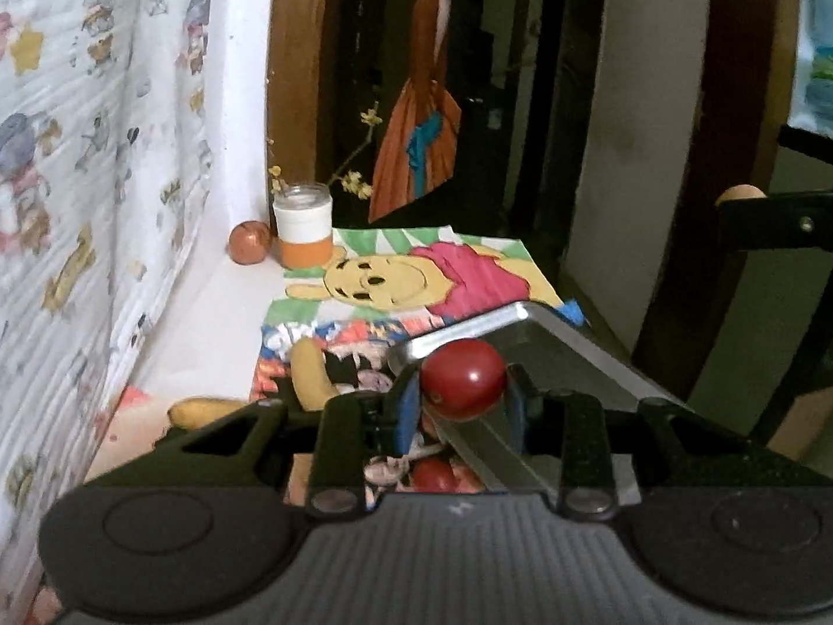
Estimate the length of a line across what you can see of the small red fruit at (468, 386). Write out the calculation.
Real size ≈ 2.8 cm
Endpoints: (448, 343), (481, 415)
Size in the image = √((481 − 448)² + (415 − 343)²) = 79 px
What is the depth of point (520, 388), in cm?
12.2
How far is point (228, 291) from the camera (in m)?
0.51
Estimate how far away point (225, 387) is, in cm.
36.4
